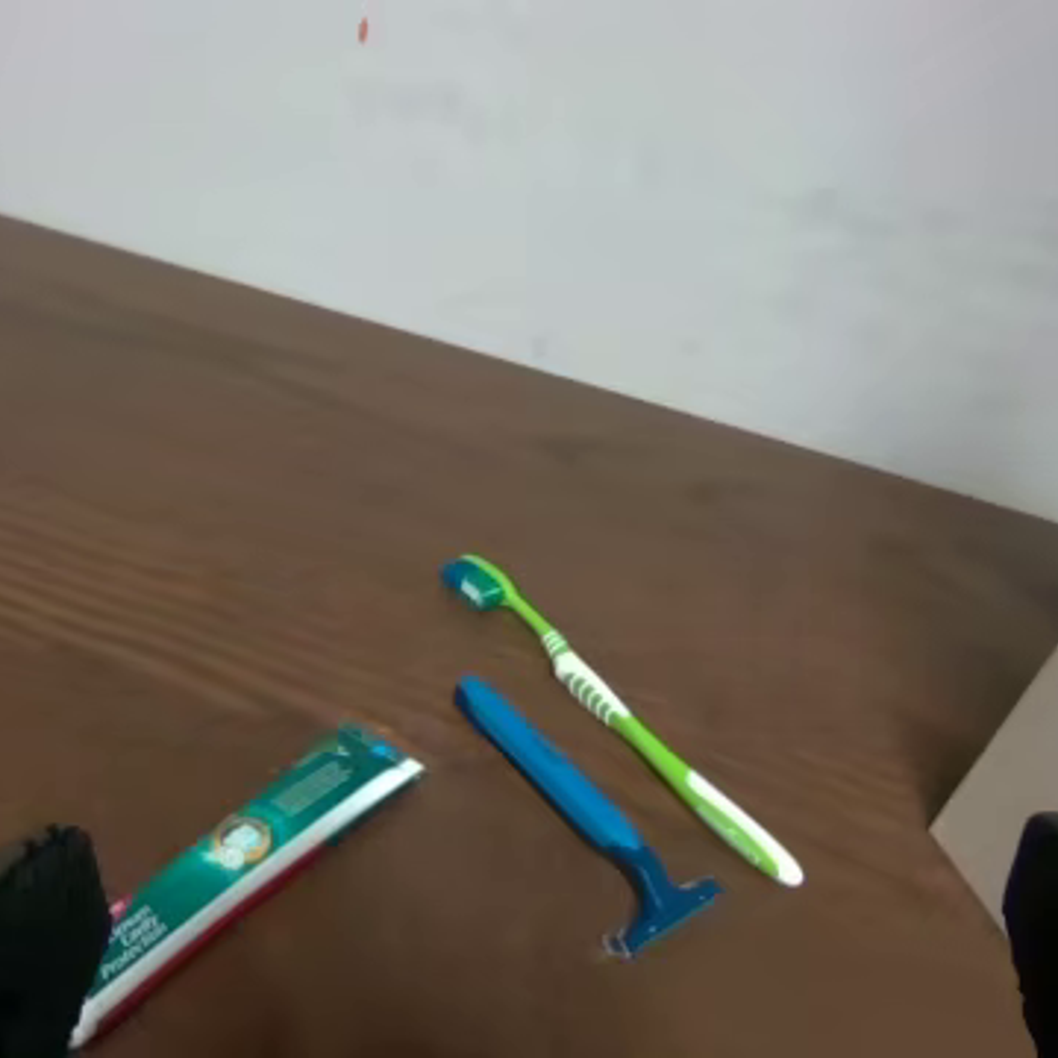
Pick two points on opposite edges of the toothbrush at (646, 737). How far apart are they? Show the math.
Actual span ~ 18.3 cm
Endpoints: (455, 561), (801, 880)
Span in the image = sqrt((801 - 455)**2 + (880 - 561)**2) = 471 px
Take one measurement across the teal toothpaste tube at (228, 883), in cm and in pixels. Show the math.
Actual span ~ 2.2 cm
Endpoints: (196, 843), (248, 907)
Span in the image = sqrt((248 - 196)**2 + (907 - 843)**2) = 82 px
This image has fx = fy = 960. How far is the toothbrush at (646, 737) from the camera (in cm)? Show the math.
Depth = focal length * actual span / span in the image = 960 * 18.3 / 471 = 37.3 cm
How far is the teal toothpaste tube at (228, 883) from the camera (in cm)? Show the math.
Depth = focal length * actual span / span in the image = 960 * 2.2 / 82 = 25.8 cm
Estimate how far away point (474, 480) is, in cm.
48.8
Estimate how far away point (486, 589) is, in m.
0.397
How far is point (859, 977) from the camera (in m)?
0.294
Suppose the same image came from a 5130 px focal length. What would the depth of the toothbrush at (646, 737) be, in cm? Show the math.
Depth = focal length * actual span / span in the image = 5130 * 18.3 / 471 = 199.3 cm
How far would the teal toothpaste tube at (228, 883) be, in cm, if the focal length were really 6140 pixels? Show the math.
Depth = focal length * actual span / span in the image = 6140 * 2.2 / 82 = 164.7 cm
